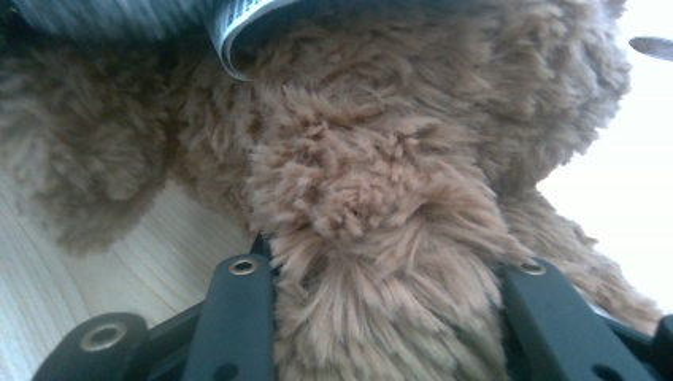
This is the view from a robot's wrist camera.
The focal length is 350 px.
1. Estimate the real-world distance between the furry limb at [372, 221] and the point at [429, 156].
2.0cm
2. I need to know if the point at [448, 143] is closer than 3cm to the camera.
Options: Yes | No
No
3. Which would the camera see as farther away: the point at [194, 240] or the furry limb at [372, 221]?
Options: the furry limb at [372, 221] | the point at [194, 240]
the point at [194, 240]
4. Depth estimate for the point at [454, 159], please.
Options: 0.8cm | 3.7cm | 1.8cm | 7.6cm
7.6cm
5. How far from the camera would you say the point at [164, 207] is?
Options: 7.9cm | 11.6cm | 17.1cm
17.1cm
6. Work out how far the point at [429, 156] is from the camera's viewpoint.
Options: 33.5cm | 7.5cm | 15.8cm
7.5cm
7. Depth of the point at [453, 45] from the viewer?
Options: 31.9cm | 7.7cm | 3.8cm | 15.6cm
7.7cm
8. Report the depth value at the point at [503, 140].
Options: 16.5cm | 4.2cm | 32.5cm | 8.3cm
8.3cm
